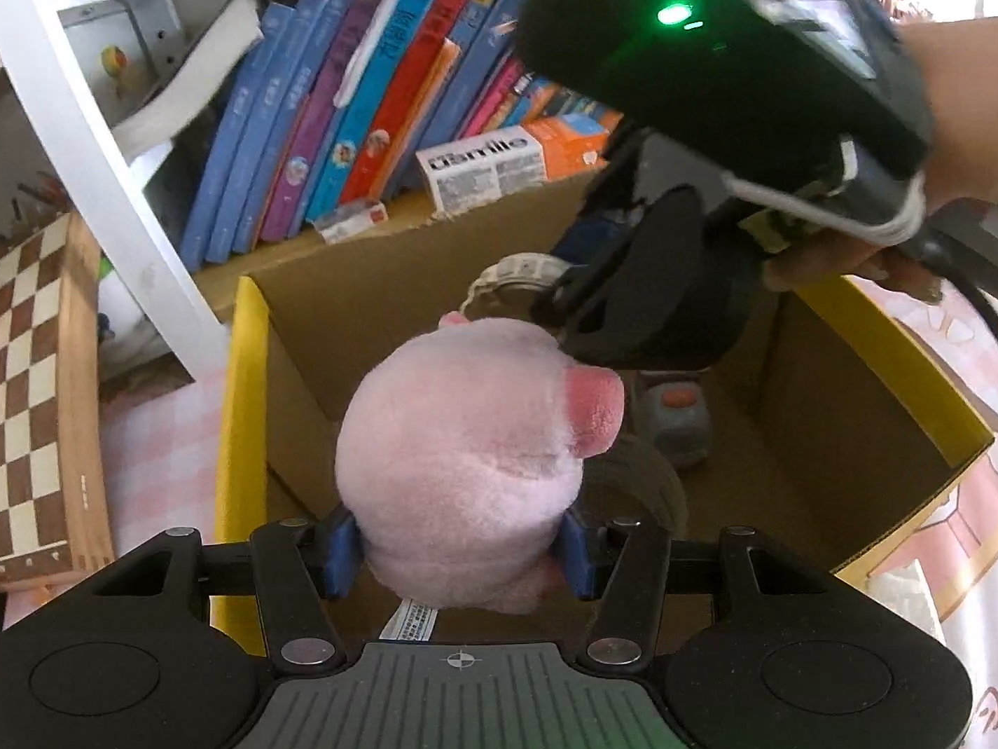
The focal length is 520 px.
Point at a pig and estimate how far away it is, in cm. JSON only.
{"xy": [461, 442], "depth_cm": 10.7}
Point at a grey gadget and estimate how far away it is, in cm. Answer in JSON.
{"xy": [675, 421], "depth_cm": 22.4}
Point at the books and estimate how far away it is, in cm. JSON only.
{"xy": [349, 99], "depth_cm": 34.5}
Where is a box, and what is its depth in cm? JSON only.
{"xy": [882, 337], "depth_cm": 14.1}
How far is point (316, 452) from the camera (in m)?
0.261
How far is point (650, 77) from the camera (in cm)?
6.5
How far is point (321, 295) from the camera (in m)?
0.252
